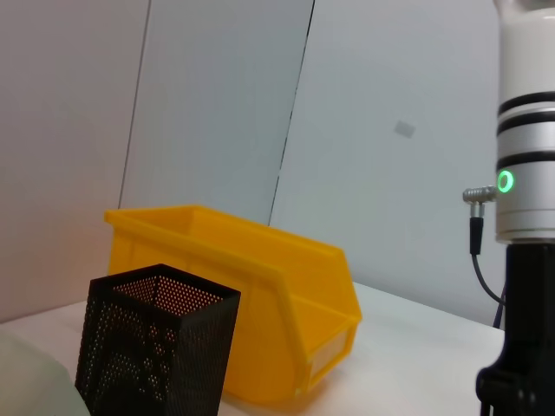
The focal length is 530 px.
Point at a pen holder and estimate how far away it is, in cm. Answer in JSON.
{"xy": [157, 347], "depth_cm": 31.0}
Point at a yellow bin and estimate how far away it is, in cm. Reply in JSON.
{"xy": [252, 295], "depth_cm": 41.6}
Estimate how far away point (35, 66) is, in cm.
45.9
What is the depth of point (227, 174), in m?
0.782
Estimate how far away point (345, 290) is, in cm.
51.7
